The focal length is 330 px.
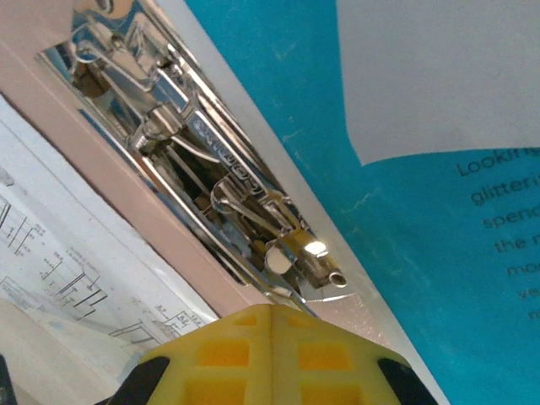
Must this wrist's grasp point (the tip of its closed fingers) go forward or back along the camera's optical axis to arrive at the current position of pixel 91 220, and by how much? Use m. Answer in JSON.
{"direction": "forward", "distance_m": 0.038}

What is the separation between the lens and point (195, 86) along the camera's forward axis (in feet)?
0.25

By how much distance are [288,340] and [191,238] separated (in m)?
0.05

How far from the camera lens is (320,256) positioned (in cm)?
8.9

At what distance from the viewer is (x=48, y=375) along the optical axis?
0.39 m

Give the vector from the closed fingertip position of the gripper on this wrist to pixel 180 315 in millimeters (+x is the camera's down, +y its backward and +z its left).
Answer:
(16, -51, 40)

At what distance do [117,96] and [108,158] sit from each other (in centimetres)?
2.4

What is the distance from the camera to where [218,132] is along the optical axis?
8.2 centimetres

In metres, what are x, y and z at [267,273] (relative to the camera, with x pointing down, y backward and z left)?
(0.022, -0.101, 0.000)

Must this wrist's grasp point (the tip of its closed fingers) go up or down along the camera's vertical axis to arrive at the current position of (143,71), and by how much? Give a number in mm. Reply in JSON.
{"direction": "up", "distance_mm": 66}

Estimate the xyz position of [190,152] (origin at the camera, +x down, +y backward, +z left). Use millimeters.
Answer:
(-14, -89, 21)

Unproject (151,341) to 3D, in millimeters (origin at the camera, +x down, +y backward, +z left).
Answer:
(77, -183, 65)

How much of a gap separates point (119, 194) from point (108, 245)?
0.04 m

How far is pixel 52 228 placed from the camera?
15.3 cm

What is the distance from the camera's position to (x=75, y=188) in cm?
12.4

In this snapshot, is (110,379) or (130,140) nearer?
(130,140)

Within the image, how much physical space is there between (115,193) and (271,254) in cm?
6.0

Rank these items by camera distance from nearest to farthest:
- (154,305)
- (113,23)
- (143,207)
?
(113,23)
(143,207)
(154,305)

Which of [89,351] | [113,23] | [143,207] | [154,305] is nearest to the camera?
[113,23]

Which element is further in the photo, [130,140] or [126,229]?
[126,229]

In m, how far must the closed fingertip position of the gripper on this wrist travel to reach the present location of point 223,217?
0.03

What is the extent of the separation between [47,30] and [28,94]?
0.03 meters

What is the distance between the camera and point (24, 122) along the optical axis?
4.47 inches

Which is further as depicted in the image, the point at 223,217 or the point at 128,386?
the point at 223,217

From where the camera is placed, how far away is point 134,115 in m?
0.09

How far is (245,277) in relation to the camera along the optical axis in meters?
0.11

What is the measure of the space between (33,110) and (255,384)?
0.11m
